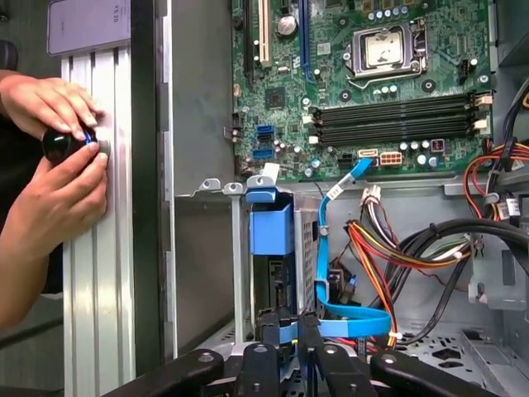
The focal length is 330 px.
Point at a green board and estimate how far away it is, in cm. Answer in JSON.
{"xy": [456, 22], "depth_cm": 29.9}
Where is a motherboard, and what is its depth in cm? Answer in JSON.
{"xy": [342, 82], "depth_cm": 33.0}
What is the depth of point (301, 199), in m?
0.225
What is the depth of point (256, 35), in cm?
35.4
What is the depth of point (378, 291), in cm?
26.0
